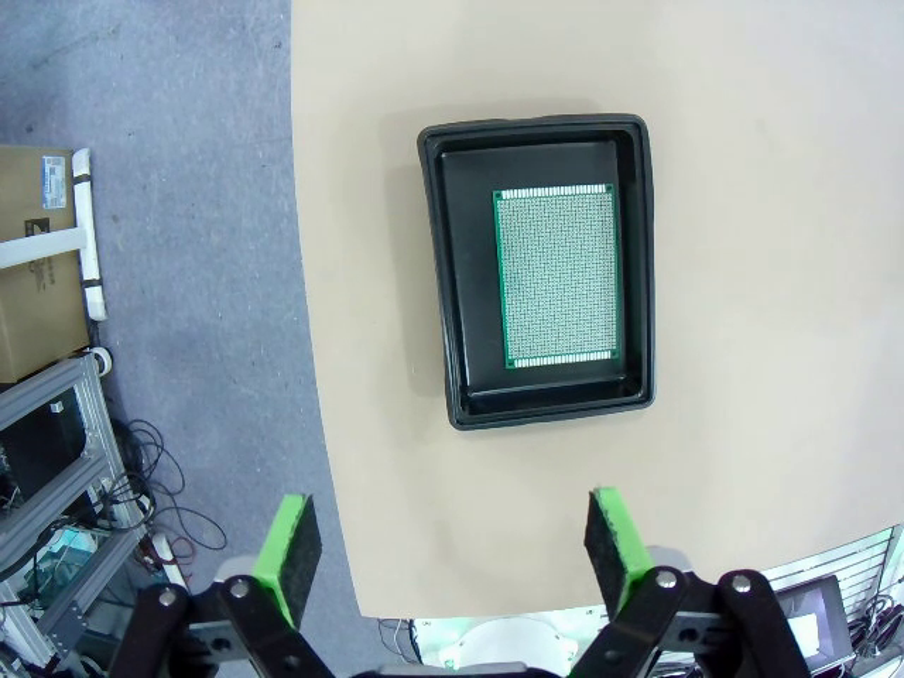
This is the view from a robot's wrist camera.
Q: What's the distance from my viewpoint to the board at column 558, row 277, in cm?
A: 32.9 centimetres
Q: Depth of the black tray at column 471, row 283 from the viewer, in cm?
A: 33.0 centimetres
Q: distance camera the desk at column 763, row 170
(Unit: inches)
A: 12.1 inches
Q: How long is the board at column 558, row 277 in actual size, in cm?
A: 11.8 centimetres
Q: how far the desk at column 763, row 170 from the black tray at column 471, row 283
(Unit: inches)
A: 9.2 inches
